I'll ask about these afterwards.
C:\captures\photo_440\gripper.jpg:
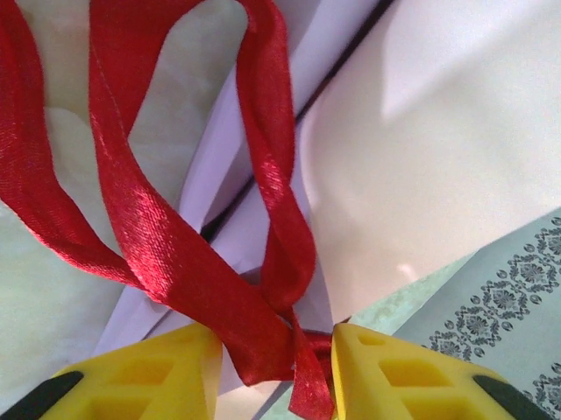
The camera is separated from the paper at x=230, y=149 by nine centimetres.
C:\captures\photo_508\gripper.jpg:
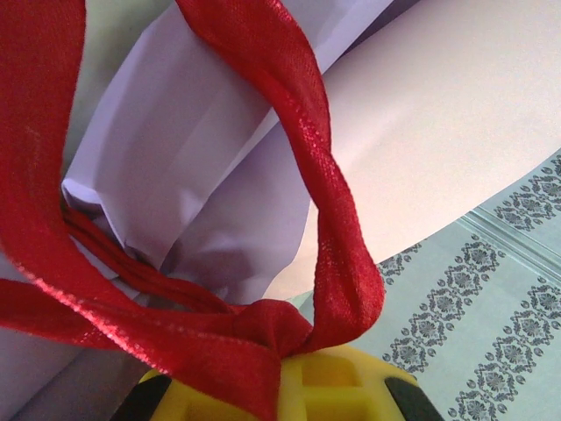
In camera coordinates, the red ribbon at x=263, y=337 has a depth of seven centimetres.
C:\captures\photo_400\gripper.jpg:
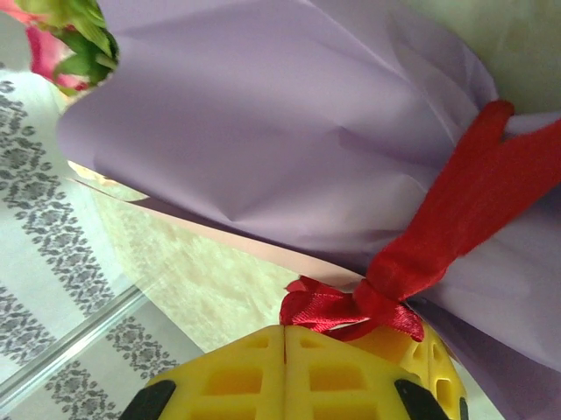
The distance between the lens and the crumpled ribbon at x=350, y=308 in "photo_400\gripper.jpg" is twelve centimetres.
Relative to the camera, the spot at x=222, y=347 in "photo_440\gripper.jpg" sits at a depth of nine centimetres.
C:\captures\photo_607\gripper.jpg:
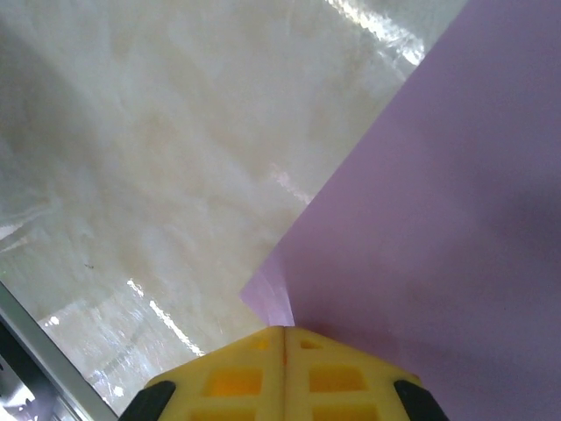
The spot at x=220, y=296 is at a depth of eleven centimetres.
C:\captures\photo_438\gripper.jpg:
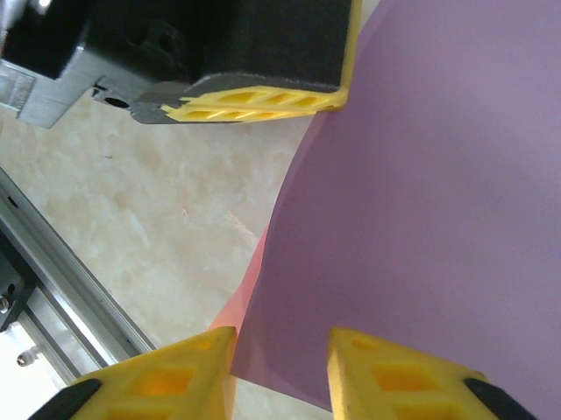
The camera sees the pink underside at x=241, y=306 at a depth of nineteen centimetres.
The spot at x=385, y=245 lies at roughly seventeen centimetres from the camera.
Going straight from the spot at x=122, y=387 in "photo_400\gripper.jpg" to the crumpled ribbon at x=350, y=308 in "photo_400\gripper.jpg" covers seventy-five centimetres.
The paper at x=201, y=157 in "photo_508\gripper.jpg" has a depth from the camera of nine centimetres.
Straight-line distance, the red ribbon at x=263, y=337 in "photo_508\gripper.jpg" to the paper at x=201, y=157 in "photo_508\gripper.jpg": five centimetres.
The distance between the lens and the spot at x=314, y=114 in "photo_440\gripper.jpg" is nine centimetres.
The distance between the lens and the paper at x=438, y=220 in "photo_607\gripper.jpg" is seven centimetres.
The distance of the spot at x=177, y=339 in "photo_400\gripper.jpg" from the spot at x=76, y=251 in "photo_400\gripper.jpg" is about thirty-one centimetres.
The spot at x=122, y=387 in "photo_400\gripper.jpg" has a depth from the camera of seventy centimetres.
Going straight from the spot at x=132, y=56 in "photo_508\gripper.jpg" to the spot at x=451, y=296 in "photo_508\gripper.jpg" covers seventy-one centimetres.
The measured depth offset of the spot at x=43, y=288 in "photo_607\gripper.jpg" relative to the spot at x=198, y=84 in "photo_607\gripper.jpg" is eight centimetres.
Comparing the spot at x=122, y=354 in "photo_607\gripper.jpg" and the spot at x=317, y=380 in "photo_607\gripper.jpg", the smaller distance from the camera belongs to the spot at x=317, y=380 in "photo_607\gripper.jpg".
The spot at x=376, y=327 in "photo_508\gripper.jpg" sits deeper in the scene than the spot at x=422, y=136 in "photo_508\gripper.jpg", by fifty-five centimetres.
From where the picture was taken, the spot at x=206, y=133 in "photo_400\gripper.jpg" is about sixteen centimetres away.
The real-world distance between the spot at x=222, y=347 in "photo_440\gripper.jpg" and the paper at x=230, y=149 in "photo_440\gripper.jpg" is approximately five centimetres.
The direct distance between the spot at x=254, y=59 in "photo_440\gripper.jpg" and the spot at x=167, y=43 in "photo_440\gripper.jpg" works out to three centimetres.
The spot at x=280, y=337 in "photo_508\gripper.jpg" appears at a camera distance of eight centimetres.
